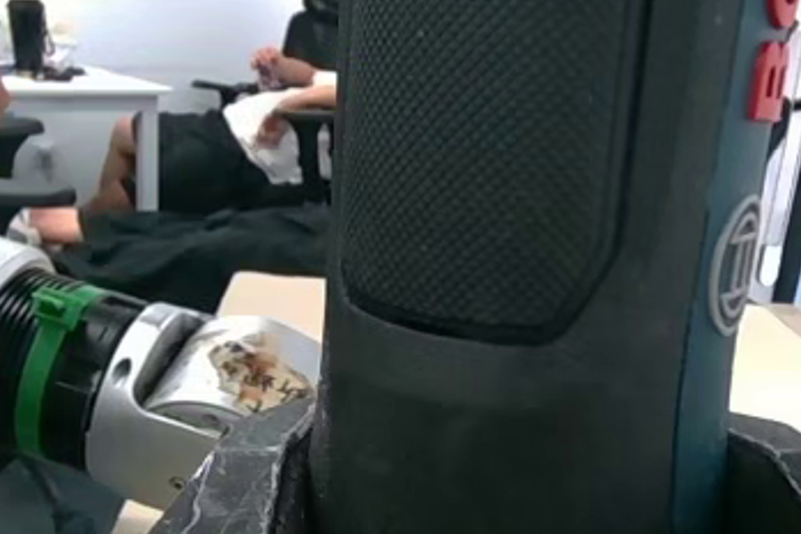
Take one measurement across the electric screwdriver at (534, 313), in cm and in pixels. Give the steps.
Real span ≈ 3.1 cm
Endpoints: (330, 300), (734, 327)
Span in the image = √((734 - 330)² + (327 - 300)²) = 405 px
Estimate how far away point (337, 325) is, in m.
0.072
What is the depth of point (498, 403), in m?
0.066
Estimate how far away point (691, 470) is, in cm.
7.1
